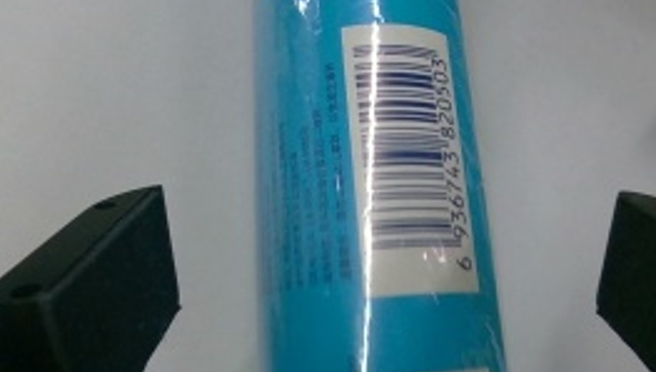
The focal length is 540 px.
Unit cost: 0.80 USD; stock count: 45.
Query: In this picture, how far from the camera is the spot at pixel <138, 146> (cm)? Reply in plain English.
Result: The range from the camera to the spot at pixel <138, 146> is 17.7 cm.
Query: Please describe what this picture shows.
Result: The picture shows a blue cylindrical item in glossy wrapping with a white label, lying on a pale surface between two dark gripper fingers.
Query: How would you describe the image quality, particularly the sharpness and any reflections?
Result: The image is somewhat soft and grainy, with bright reflections along the glossy surface.
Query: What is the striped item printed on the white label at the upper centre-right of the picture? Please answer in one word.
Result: Barcode
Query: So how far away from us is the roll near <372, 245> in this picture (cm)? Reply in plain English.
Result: In this image, the depth of the roll near <372, 245> is roughly 10.8 cm.
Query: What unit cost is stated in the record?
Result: 0.80 USD
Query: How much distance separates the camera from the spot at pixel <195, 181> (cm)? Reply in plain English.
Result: The spot at pixel <195, 181> is at a depth of 17.3 cm.
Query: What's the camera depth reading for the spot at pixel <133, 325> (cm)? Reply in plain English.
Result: The spot at pixel <133, 325> appears at a camera distance of 8.6 cm.
